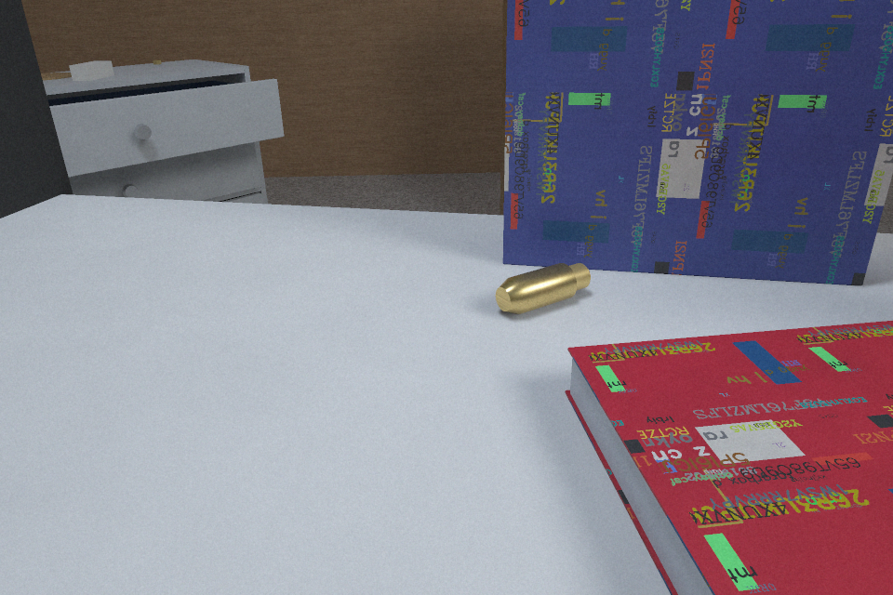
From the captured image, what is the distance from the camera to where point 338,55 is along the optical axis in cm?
290.4

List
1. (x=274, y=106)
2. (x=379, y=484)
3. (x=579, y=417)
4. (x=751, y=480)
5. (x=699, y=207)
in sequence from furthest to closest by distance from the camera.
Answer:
(x=274, y=106) > (x=699, y=207) > (x=579, y=417) > (x=379, y=484) > (x=751, y=480)

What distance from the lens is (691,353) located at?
256mm

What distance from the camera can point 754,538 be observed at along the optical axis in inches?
6.74

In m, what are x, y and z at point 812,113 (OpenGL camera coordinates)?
(0.180, 0.090, -0.327)

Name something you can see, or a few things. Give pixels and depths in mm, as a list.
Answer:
- plug (541, 287): 330 mm

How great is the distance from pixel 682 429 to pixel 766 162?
0.626 ft

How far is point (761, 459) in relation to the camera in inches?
7.83

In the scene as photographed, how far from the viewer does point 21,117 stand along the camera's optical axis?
509 mm

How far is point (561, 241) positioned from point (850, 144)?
0.150 m

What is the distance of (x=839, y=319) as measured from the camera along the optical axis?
32.4 cm

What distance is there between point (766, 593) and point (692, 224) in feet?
0.789

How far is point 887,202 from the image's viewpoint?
2.599 meters

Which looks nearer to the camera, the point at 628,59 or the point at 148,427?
the point at 148,427

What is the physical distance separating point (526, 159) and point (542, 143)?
1.2 centimetres

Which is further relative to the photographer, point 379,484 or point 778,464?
point 379,484

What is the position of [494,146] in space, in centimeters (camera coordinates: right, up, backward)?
(22.1, 69.8, -307.6)

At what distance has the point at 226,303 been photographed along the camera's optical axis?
1.163 feet
